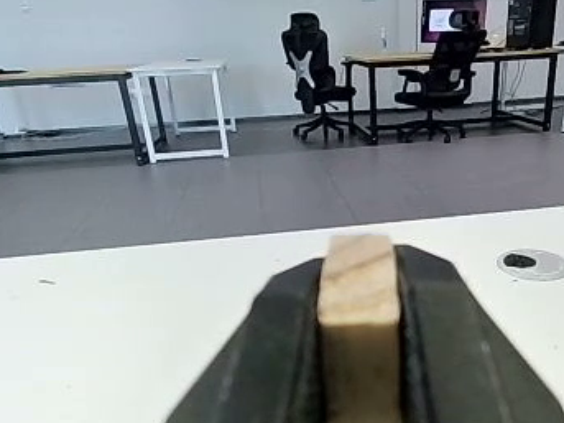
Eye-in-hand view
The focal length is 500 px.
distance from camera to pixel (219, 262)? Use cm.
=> about 47.9 cm
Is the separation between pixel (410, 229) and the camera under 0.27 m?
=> no
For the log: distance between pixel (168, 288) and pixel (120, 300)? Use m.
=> about 0.038 m
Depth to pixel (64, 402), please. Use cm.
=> about 30.8 cm
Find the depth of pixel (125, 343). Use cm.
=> about 36.3 cm
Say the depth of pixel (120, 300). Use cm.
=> about 42.3 cm
